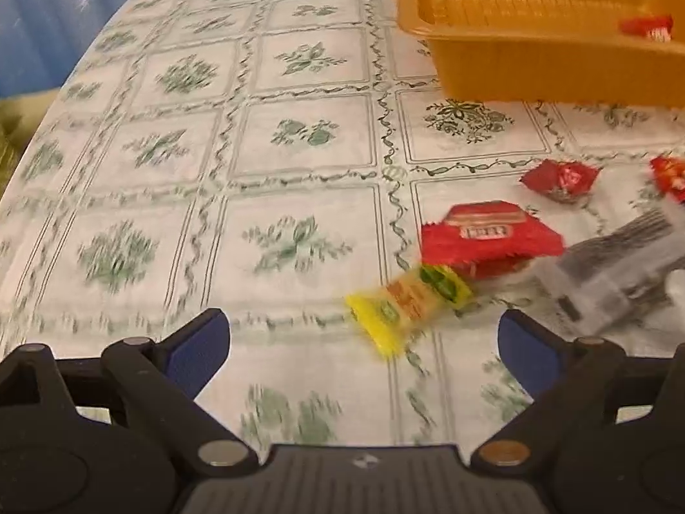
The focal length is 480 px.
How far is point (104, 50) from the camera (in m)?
0.40
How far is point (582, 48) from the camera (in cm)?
24.5
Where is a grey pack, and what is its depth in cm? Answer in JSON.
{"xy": [622, 271], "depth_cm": 17.5}
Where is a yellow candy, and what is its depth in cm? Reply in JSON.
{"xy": [410, 304], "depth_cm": 18.8}
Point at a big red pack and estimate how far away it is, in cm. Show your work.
Position in the image: (484, 239)
Opposite edges: (488, 202), (494, 274)
Apparent span = sqrt((494 - 488)^2 + (274 - 202)^2) = 72 px
True span: about 2.7 cm
Distance from the camera = focal length * true span / apparent span = 480 * 2.7 / 72 = 18.0 cm
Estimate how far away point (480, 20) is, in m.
0.37
